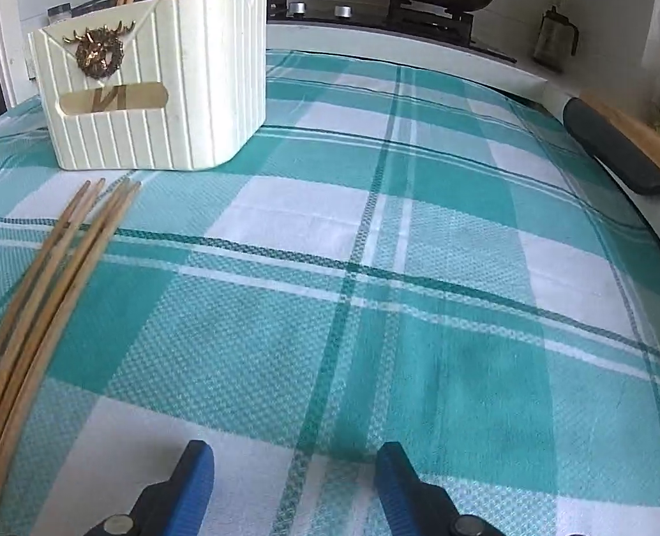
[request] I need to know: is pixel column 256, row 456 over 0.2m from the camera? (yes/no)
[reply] No.
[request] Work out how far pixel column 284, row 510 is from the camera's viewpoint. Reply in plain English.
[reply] Depth: 0.102m.
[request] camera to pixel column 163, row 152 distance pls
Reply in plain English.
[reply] Roughly 0.245m from the viewpoint.
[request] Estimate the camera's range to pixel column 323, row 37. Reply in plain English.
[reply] I'd estimate 0.573m.
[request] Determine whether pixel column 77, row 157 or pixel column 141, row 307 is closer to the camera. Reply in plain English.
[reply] It looks like pixel column 141, row 307 is nearer.
